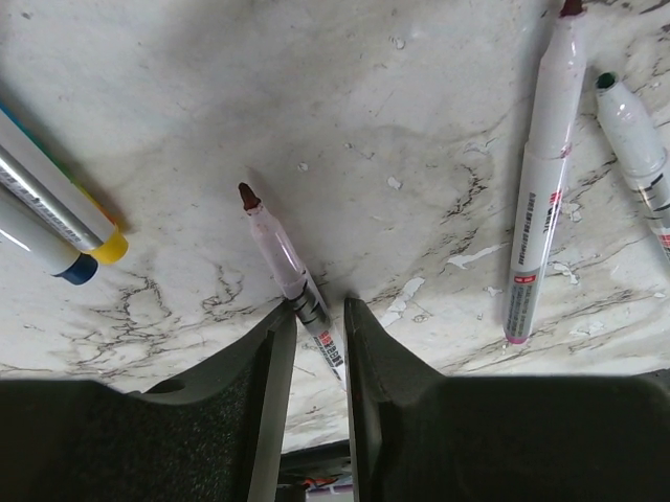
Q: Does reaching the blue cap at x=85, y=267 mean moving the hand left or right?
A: left
